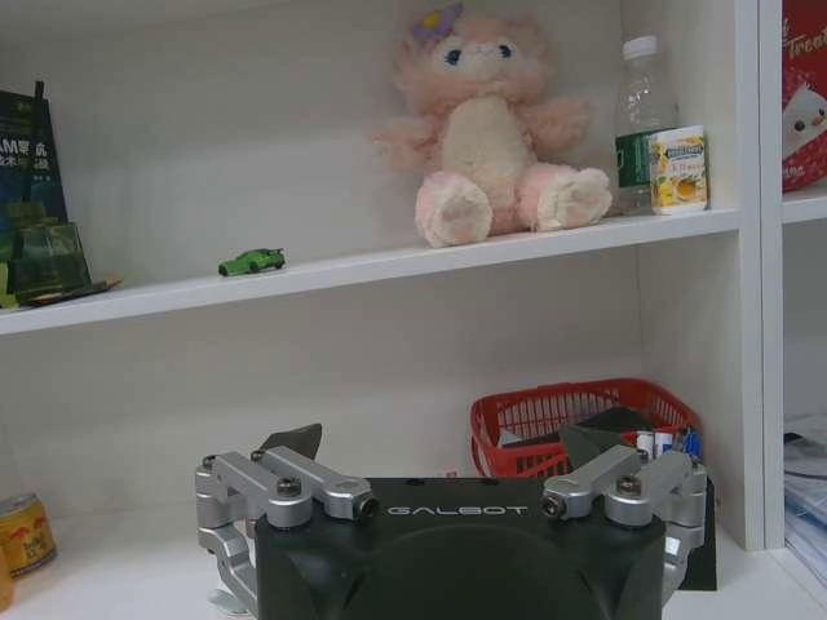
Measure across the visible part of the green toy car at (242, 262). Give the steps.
True size ≈ 7.4 cm
Opposite edges: (220, 265), (284, 257)
Size in pixels = √((284 − 220)² + (265 − 257)²) = 64 px
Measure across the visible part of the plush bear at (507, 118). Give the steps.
True size ≈ 21.7 cm
Opposite edges: (386, 153), (574, 100)
Size in pixels = √((574 − 386)² + (153 − 100)²) = 195 px
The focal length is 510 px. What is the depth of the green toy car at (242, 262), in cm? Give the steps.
Distance = focal length × true size ÷ size in pixels = 510 × 7.4 ÷ 64 = 59.0 cm
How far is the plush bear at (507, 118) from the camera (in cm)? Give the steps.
Distance = focal length × true size ÷ size in pixels = 510 × 21.7 ÷ 195 = 56.8 cm
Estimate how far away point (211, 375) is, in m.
0.744
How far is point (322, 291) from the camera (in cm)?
71.5
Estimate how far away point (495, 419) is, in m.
0.724
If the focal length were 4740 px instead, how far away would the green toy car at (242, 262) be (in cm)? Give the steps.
Distance = focal length × true size ÷ size in pixels = 4740 × 7.4 ÷ 64 = 548.1 cm
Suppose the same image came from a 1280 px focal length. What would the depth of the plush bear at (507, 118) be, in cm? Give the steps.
Distance = focal length × true size ÷ size in pixels = 1280 × 21.7 ÷ 195 = 142.4 cm
